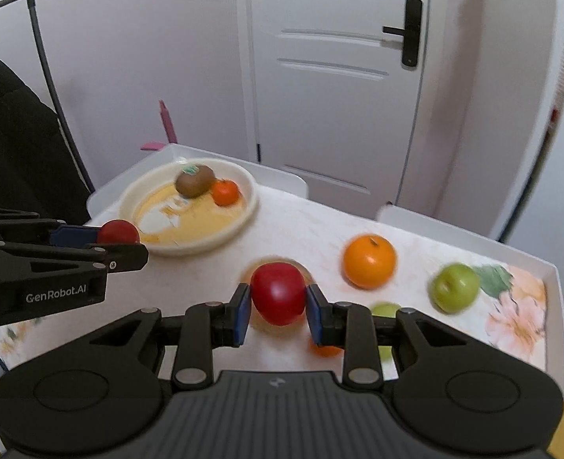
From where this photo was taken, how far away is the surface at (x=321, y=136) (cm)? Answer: Roughly 127.0 centimetres from the viewpoint.
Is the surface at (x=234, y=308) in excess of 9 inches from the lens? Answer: no
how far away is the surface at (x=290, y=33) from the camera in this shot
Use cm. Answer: 101.7 centimetres from the camera.
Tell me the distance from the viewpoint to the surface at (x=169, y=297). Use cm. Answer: It's 29.4 centimetres away.
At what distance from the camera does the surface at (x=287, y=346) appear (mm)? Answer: Approximately 254 millimetres.
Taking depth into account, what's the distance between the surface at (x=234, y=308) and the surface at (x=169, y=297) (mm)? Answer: I get 222 millimetres.
